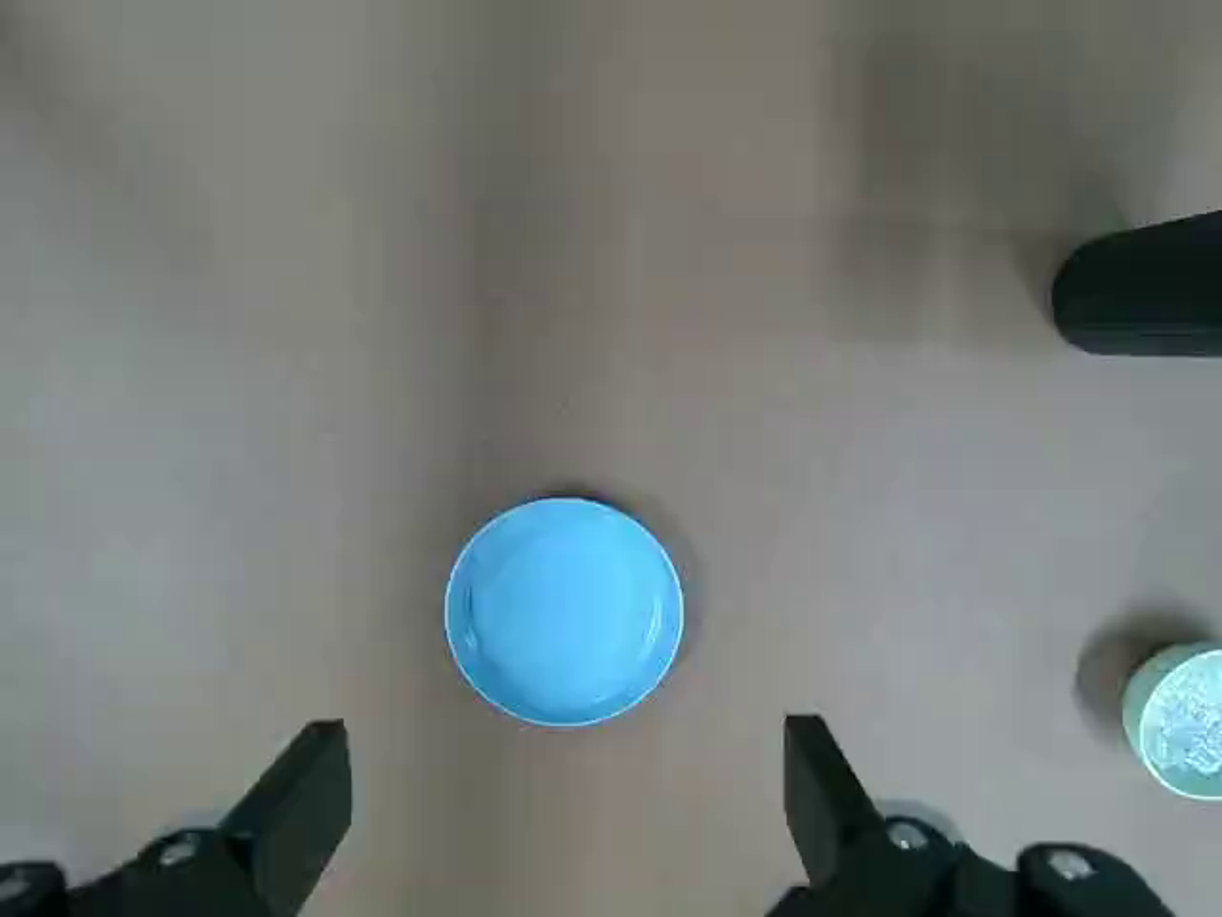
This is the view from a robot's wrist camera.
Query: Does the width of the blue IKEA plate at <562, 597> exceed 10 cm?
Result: Yes
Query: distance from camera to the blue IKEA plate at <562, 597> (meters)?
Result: Seen from the camera, the blue IKEA plate at <562, 597> lies at a depth of 0.632 m.
